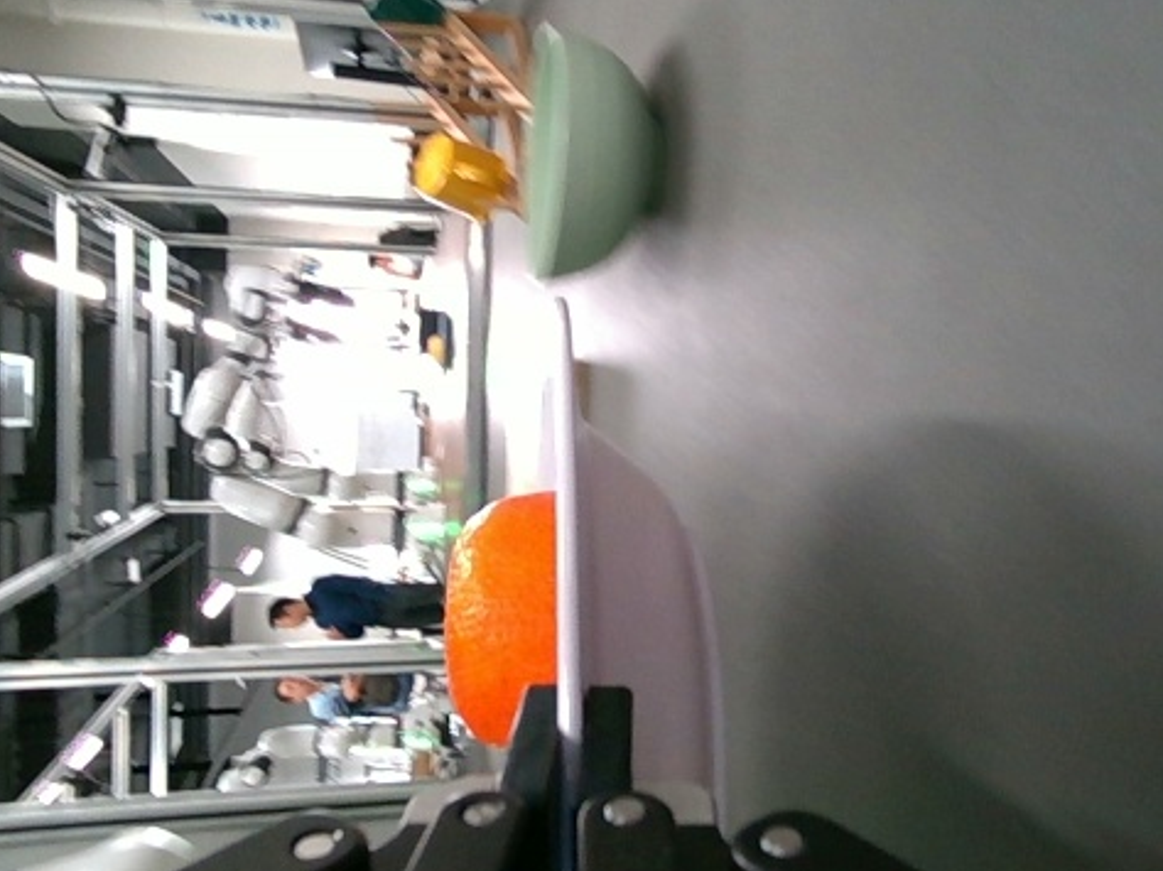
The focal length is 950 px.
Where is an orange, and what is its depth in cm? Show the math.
Position in the image: (501, 590)
Edges: (500, 499), (500, 744)
Size in the image = 744 - 499 = 245 px
Physical size: about 5.9 cm
Depth = focal length * physical size / size in the image = 950 * 5.9 / 245 = 22.9 cm
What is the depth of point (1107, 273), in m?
0.17
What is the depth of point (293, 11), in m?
1.36
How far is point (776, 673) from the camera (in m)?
0.32
